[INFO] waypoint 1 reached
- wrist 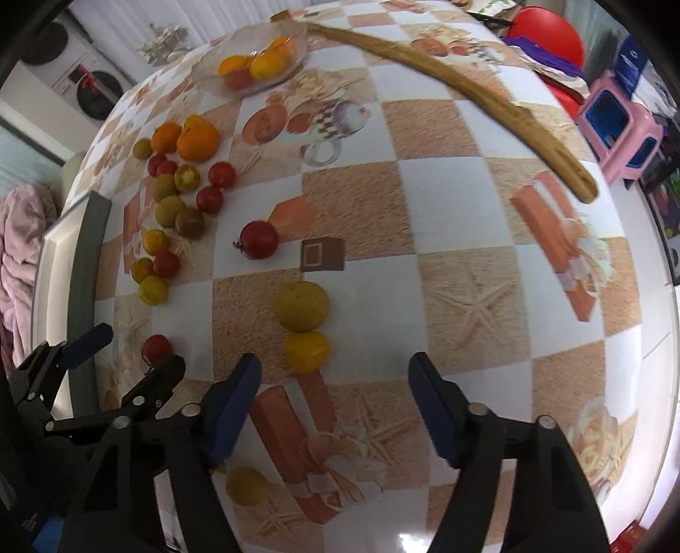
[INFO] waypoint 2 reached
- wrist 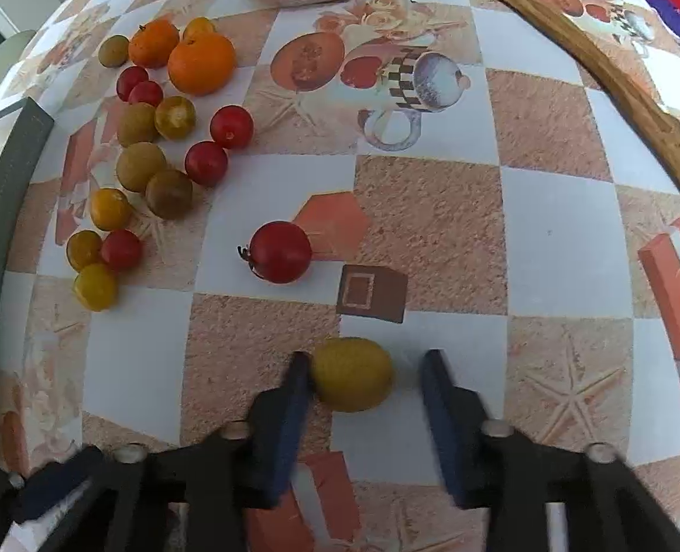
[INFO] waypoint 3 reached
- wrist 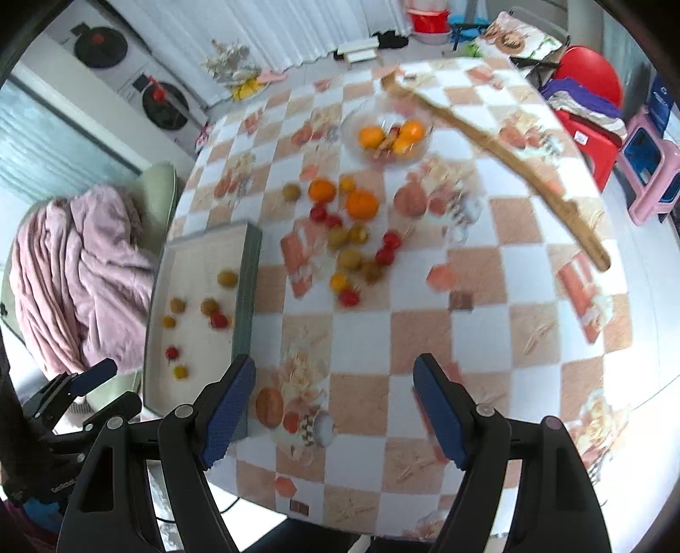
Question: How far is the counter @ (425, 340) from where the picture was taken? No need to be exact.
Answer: 25 centimeters

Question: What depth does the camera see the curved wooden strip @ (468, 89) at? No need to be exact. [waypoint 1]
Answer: 14 centimeters

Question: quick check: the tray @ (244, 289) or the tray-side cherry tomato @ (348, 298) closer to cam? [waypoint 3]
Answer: The tray-side cherry tomato

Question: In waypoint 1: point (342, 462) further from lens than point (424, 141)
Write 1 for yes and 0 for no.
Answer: 0

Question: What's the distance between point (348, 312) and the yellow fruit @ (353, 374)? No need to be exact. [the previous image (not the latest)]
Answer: 3 centimeters

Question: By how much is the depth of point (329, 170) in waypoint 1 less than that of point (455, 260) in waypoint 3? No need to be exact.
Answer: 10 centimeters

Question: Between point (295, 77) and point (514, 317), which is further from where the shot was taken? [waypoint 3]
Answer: Point (295, 77)

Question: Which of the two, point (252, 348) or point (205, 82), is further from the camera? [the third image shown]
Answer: Point (205, 82)

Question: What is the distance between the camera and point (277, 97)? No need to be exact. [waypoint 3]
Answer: 49 centimeters

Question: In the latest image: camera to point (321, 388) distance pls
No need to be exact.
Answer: 27 centimeters

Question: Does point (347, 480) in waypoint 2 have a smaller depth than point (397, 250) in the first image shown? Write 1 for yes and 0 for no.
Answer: 1

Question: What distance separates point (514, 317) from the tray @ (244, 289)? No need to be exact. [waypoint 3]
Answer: 31 centimeters

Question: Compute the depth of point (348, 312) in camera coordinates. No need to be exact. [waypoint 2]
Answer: 13 centimeters

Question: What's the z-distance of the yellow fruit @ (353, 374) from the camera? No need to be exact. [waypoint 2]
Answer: 11 centimeters

